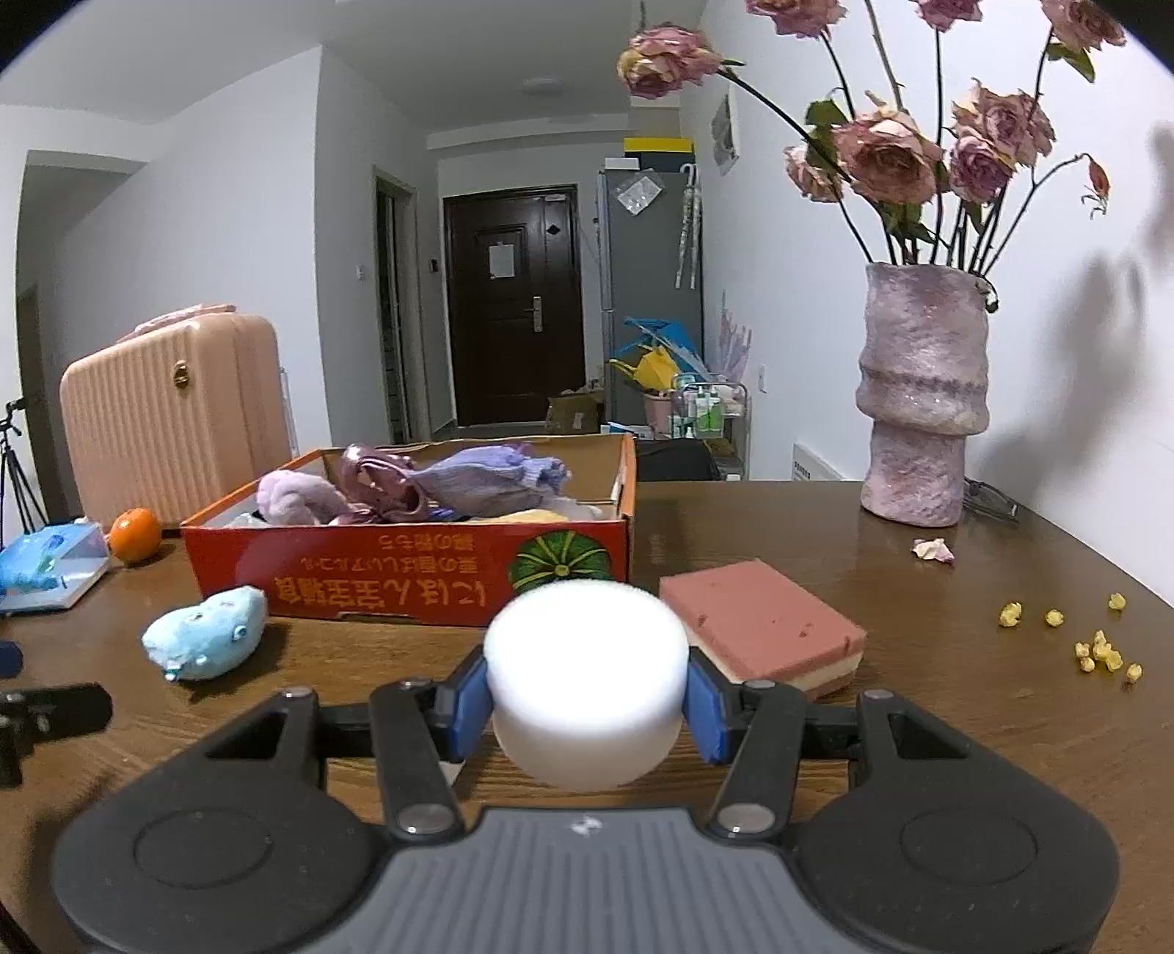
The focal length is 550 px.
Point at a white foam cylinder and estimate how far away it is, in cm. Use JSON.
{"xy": [585, 672], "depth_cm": 12.1}
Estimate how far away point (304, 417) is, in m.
2.576
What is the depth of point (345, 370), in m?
2.761
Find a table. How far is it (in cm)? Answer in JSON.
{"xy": [979, 660], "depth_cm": 25.5}
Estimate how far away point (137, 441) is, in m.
0.448
